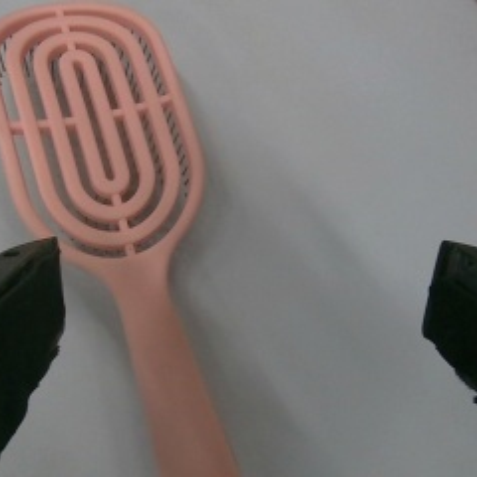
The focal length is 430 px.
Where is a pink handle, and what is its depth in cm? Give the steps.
Location: (193, 452)
Edges: (140, 390), (198, 369)
Size in the image = sqrt((198 - 140)^2 + (390 - 369)^2) = 62 px
Real size: about 2.2 cm
Depth = focal length * real size / size in the image = 430 * 2.2 / 62 = 15.3 cm
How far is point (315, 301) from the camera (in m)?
0.203
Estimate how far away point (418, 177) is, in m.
0.229
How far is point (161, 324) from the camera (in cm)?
16.2
